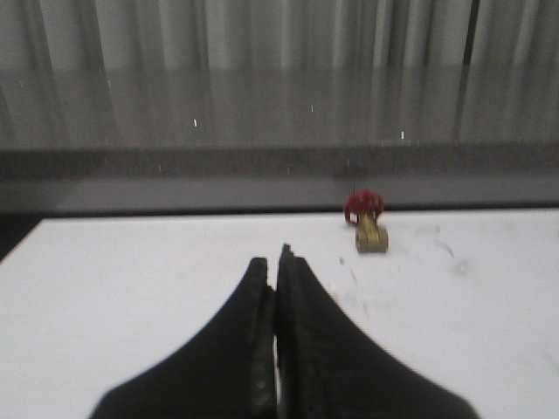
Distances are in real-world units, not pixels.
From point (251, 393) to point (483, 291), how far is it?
41.9 centimetres

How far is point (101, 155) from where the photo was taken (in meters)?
0.551

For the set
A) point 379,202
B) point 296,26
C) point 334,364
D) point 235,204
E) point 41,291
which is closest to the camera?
point 334,364

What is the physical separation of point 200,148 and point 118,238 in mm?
150

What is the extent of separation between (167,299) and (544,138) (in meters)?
0.502

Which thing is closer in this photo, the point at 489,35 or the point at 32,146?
the point at 32,146

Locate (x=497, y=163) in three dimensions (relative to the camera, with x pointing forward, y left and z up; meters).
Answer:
(0.559, -0.281, 0.034)

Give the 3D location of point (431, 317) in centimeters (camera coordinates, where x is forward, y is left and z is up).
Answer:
(39.0, -13.6, -11.5)

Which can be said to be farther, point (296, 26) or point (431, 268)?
point (296, 26)

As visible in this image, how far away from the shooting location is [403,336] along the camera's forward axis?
36.9 centimetres

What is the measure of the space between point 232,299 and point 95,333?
1.093 ft

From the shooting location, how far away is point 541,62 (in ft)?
3.711

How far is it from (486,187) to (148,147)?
1.468 ft

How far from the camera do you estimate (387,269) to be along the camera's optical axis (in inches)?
18.23

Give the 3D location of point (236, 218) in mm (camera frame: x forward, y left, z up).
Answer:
(578, 60, -39)

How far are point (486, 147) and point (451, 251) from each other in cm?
15.2

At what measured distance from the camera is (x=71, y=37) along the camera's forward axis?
109.4 centimetres

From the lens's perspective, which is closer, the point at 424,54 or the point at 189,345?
the point at 189,345

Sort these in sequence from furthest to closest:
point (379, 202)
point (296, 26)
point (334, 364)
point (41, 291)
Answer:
point (296, 26), point (379, 202), point (41, 291), point (334, 364)

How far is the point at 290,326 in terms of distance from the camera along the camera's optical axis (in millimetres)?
91

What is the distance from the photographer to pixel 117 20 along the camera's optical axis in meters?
1.074

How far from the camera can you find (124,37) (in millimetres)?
1093

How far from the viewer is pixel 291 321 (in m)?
0.090
